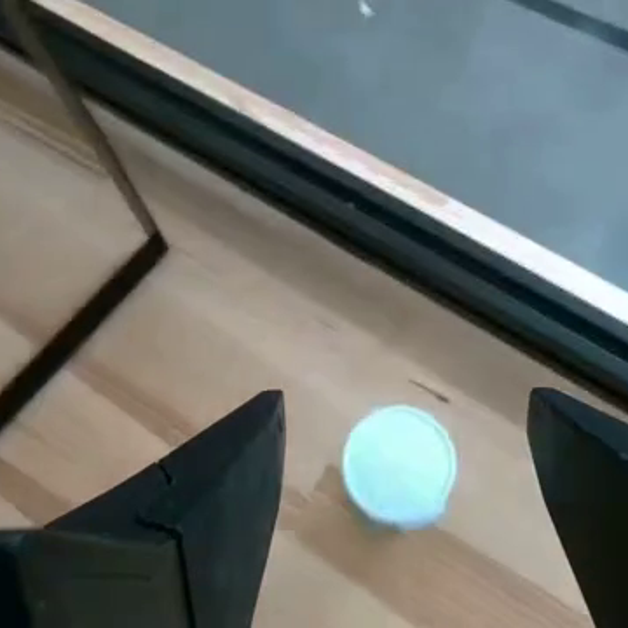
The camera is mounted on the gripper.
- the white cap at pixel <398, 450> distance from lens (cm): 12.9
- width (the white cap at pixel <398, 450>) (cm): 2.5
